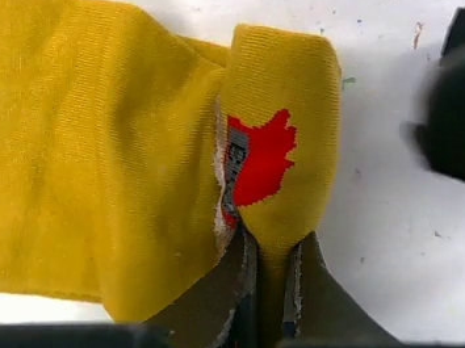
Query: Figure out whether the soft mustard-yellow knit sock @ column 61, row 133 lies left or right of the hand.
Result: Pretty sure it's left.
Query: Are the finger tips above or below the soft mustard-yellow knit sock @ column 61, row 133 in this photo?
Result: In the photo, the finger tips are below the soft mustard-yellow knit sock @ column 61, row 133.
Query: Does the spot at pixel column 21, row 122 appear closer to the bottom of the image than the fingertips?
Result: No.
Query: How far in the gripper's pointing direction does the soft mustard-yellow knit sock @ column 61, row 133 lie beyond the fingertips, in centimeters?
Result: 1.2 centimeters or so.
